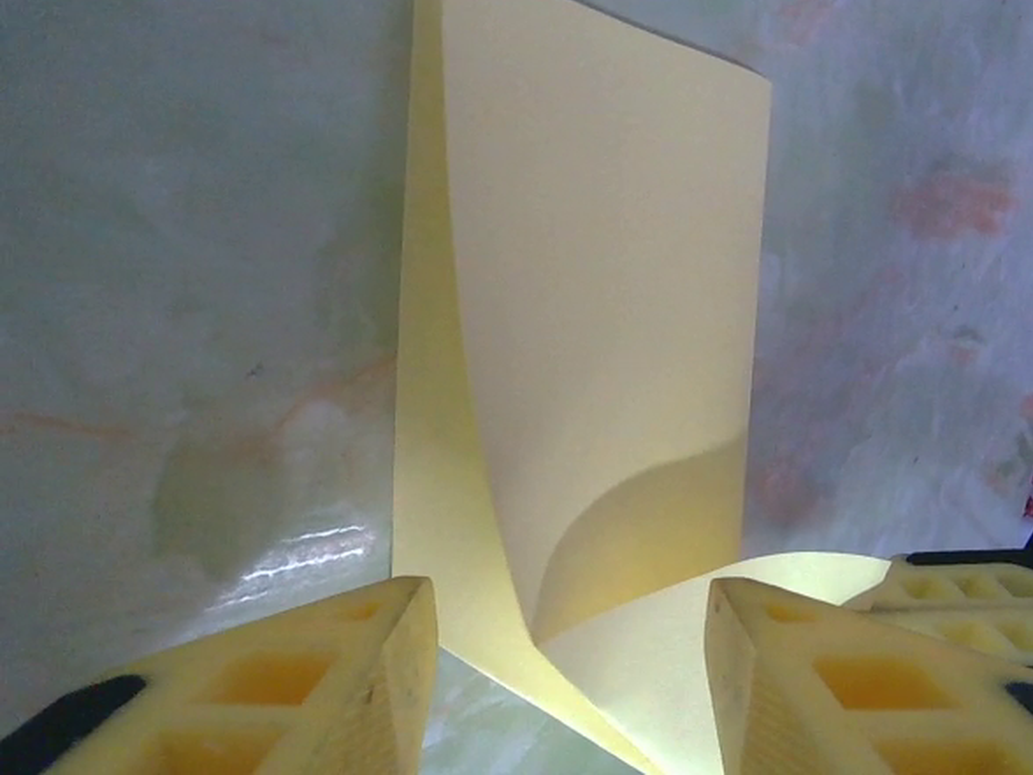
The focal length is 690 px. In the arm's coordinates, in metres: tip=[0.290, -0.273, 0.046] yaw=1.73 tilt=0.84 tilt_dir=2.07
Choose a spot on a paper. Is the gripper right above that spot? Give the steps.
Paper: pixel (598, 283)
Where the gripper would land: (429, 492)
Error right in the image ~ 0.041 m
Error up in the image ~ 0.032 m
Image right, in the arm's axes = (cos(yaw), sin(yaw)) = (cos(1.73), sin(1.73)) = (-0.159, 0.987)
Image up, in the arm's axes = (-sin(yaw), cos(yaw)) = (-0.987, -0.159)
Move = error right * image right + error up * image up = 0.041 * (-0.159, 0.987) + 0.032 * (-0.987, -0.159) = (-0.038, 0.035) m
Target = tip + move = (0.290, -0.273) + (-0.038, 0.035) = (0.252, -0.238) m
Distance to move = sqrt((-0.038)**2 + 0.035**2) = 0.052 m
Lined up (within 0.02 m)? 0.052 >= 0.02, so no
